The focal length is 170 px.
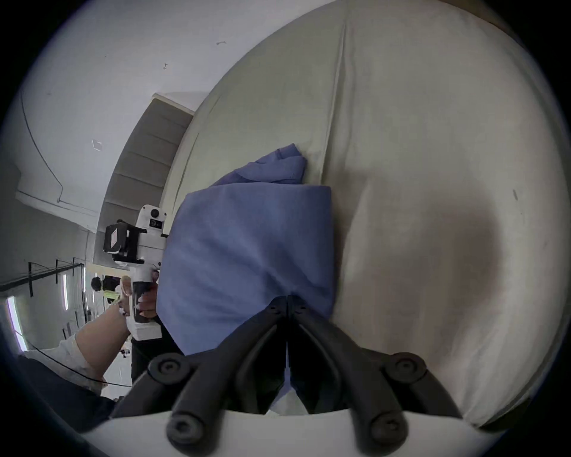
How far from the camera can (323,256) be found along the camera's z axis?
10.0 centimetres

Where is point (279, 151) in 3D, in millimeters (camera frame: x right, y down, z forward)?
(-5, -69, 141)

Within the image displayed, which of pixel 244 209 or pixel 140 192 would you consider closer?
pixel 244 209

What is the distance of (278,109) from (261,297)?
20.5cm

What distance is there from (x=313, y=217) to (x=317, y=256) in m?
0.024

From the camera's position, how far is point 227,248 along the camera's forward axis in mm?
129

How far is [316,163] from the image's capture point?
0.122 meters

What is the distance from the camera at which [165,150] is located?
31.88 inches

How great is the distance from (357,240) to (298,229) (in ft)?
0.120

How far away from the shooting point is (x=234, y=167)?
0.679ft

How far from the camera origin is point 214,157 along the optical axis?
0.899 ft

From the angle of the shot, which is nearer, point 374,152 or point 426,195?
point 426,195

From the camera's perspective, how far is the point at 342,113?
114 mm

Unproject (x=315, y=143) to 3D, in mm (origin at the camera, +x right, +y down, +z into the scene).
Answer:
(25, -70, 126)

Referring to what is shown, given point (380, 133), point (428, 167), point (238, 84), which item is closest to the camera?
point (428, 167)

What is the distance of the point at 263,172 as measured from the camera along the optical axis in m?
0.143

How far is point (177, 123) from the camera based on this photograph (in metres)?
0.858

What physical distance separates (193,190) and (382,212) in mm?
340

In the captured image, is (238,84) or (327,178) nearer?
(327,178)

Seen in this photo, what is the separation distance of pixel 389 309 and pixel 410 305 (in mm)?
12

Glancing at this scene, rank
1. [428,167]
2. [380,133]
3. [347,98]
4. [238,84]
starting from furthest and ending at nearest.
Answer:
[238,84]
[347,98]
[380,133]
[428,167]

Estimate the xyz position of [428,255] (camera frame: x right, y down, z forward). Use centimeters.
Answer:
(7.2, 1.3, 6.4)

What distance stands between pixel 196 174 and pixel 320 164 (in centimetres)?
31.6
